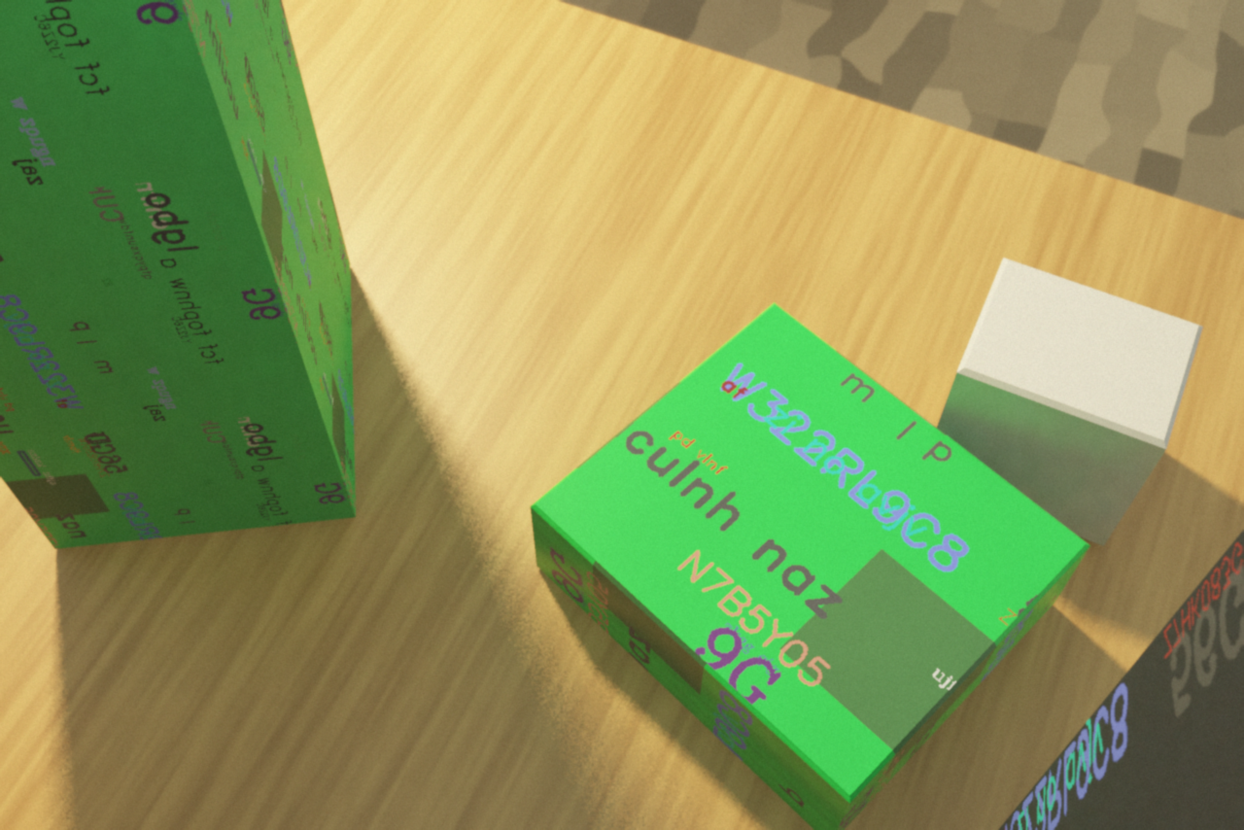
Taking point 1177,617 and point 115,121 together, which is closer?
point 1177,617

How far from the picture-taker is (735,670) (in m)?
0.249

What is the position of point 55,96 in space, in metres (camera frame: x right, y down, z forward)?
(-0.077, -0.043, 0.188)

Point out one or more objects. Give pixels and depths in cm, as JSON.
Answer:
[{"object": "block", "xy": [1069, 395], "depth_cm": 26.4}]

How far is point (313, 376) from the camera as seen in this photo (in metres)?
0.256

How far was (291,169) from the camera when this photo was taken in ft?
0.834

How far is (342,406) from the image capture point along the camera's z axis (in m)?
0.292

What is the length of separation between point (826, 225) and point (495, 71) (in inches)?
3.90

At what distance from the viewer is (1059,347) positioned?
0.270 meters

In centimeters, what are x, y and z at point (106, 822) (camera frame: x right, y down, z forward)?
(-9.7, 7.7, 26.1)

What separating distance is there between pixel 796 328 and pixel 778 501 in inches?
1.64

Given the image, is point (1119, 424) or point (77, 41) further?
point (1119, 424)

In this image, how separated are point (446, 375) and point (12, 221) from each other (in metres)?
0.122

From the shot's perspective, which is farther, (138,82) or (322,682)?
(322,682)

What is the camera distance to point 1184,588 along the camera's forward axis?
28.8cm

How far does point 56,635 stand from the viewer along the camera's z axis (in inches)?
11.09

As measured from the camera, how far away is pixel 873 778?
240 millimetres

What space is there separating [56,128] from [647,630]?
0.134m
